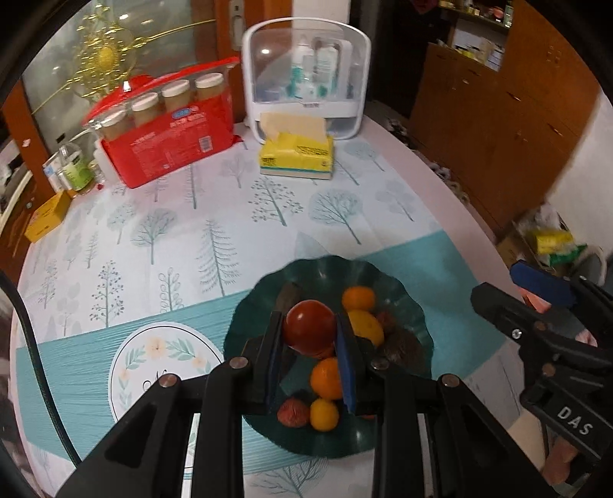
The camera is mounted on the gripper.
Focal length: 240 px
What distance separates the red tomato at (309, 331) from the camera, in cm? 10.4 cm
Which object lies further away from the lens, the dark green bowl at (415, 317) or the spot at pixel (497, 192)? the spot at pixel (497, 192)
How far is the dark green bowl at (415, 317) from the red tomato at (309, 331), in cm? 21.1 cm
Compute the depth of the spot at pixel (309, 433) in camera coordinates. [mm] 201 mm
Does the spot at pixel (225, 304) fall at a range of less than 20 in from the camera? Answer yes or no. yes
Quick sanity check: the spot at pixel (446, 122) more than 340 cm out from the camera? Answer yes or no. no
